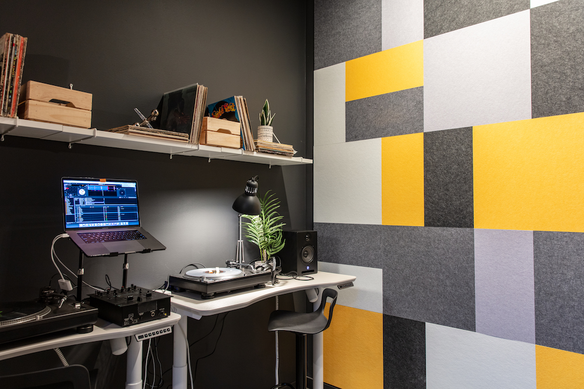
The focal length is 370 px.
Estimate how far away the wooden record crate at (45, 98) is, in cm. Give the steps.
Edge pixels: (19, 98), (91, 109)
Physical size ~ 28.0 cm
Apparent size = sqrt((91 - 19)**2 + (109 - 98)**2) = 73 px
Depth = focal length * physical size / apparent size = 370 * 28.0 / 73 = 141.9 cm
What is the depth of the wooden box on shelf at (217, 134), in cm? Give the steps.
Edge pixels: (200, 131), (240, 137)
Physical size ~ 20.8 cm
Apparent size = sqrt((240 - 200)**2 + (137 - 131)**2) = 40 px
Depth = focal length * physical size / apparent size = 370 * 20.8 / 40 = 192.4 cm
